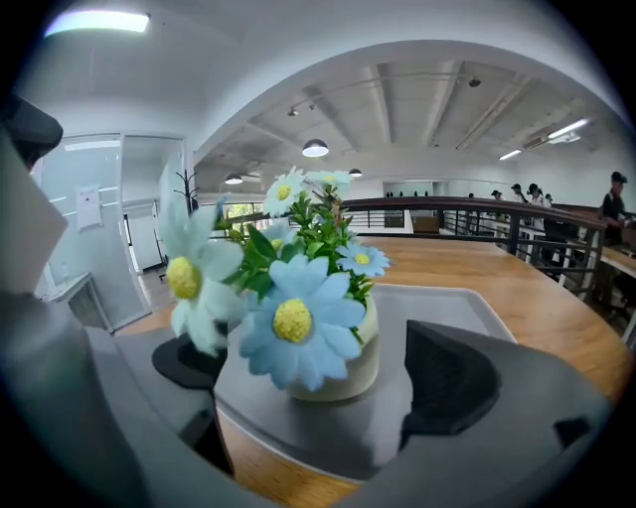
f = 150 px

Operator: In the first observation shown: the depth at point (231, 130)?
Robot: 1.55 meters.
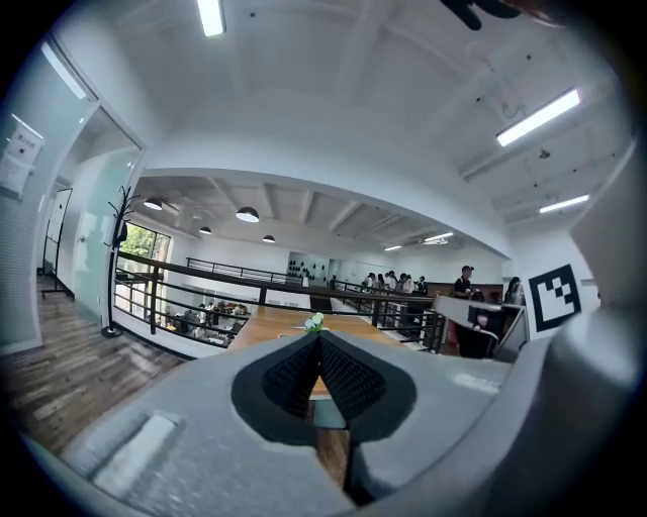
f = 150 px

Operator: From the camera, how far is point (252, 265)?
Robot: 7.18 meters.
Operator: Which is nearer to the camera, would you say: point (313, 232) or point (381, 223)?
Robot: Point (381, 223).
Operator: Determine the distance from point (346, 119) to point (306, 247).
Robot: 6.21 meters.
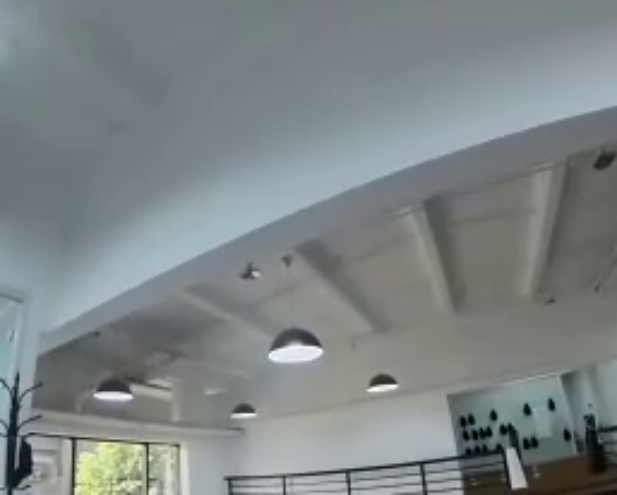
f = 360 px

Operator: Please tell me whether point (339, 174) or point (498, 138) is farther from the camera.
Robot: Point (339, 174).
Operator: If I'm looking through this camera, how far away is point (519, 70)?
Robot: 1.48 meters.
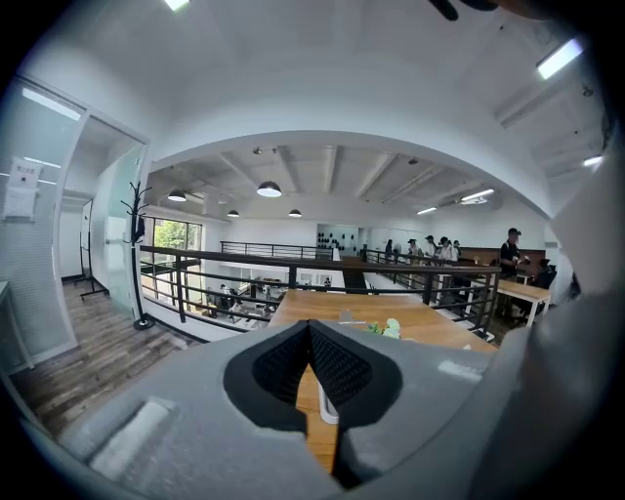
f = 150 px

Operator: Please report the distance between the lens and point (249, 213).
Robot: 7.21 meters.
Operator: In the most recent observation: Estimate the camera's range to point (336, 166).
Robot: 4.66 meters.
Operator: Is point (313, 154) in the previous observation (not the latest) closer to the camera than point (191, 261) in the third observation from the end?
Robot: Yes.
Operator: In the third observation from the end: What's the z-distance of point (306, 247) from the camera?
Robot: 7.78 meters.
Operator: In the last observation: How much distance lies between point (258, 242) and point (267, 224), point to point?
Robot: 1.08 meters.
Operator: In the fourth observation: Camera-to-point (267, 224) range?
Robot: 7.31 meters.
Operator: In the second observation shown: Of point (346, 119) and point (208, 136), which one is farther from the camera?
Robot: Point (346, 119).
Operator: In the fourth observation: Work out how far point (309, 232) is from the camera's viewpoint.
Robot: 7.38 meters.
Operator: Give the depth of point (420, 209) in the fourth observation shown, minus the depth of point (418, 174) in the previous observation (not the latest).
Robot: 4.72 meters.
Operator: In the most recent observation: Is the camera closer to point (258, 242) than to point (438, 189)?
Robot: No.
